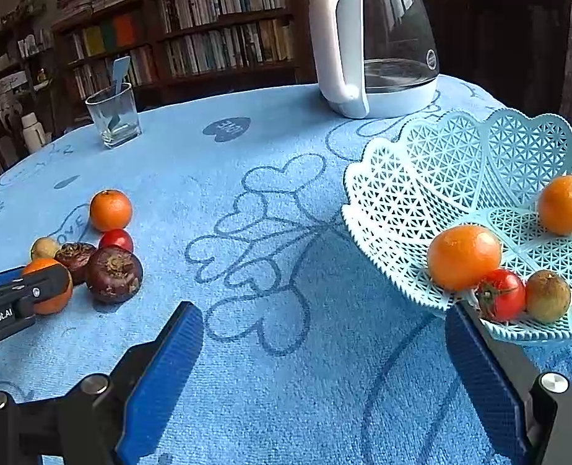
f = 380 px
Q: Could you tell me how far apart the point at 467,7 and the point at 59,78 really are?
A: 2.52 meters
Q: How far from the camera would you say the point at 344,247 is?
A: 0.24 meters
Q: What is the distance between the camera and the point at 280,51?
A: 1.72 meters
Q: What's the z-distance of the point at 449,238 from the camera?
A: 0.19 meters
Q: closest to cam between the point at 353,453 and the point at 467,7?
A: the point at 353,453
